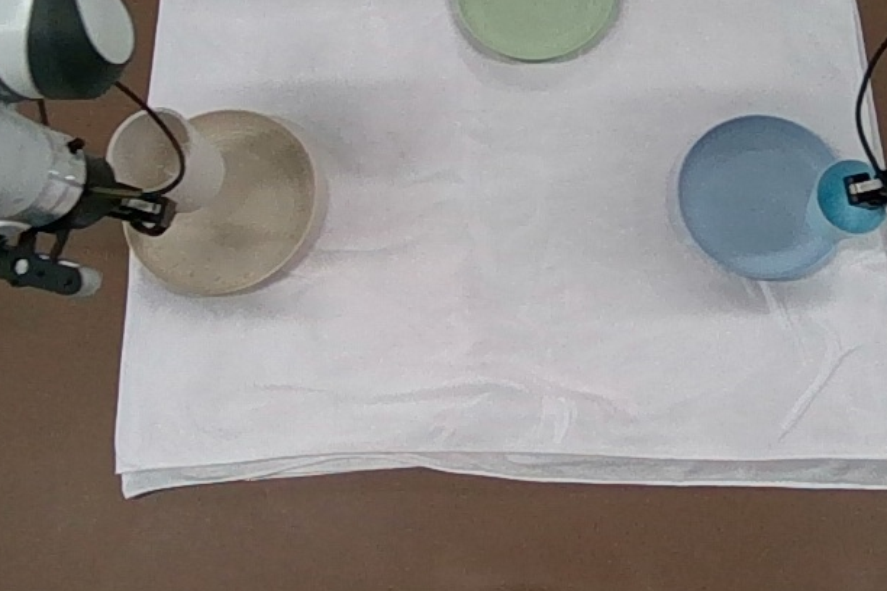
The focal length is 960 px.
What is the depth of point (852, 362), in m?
1.04
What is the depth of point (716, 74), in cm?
117.9
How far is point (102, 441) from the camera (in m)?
1.04
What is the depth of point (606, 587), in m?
0.97
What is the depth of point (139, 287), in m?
1.09
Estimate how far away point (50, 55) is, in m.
0.69
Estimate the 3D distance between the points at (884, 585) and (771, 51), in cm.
61.0
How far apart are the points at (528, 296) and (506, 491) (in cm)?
21.1
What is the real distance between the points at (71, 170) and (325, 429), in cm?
39.2
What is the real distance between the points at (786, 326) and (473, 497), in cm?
38.8
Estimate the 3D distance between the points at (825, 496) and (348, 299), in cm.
55.8
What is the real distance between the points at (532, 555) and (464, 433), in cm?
14.1
